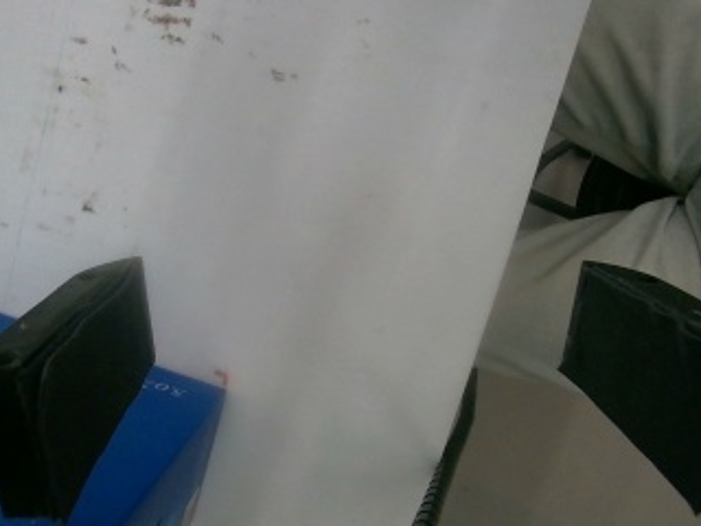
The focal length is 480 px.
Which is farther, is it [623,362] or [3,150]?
[3,150]

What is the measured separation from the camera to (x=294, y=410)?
0.978 ft

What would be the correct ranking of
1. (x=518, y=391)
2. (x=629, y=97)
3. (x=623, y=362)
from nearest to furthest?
(x=623, y=362), (x=629, y=97), (x=518, y=391)

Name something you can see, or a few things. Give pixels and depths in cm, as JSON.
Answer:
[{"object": "blue box", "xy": [176, 421], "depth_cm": 24.0}]

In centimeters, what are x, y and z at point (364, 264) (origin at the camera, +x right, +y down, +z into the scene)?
(0.8, 0.1, 29.2)

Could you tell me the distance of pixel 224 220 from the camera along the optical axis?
0.289 m

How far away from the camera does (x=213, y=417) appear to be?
0.273 metres

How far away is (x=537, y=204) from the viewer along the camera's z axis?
32.90 inches

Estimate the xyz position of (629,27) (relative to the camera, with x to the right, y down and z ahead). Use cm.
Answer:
(22.6, -19.2, 40.3)

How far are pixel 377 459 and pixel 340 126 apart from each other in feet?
0.681

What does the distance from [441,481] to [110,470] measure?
19.7 centimetres

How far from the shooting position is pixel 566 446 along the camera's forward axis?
99.4cm

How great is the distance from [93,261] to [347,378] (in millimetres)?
177

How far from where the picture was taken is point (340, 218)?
11.41 inches

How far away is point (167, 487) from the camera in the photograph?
0.208m

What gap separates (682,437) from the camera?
0.239ft

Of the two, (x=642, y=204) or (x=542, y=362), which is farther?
(x=642, y=204)

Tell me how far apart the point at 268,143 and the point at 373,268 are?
9.9 centimetres
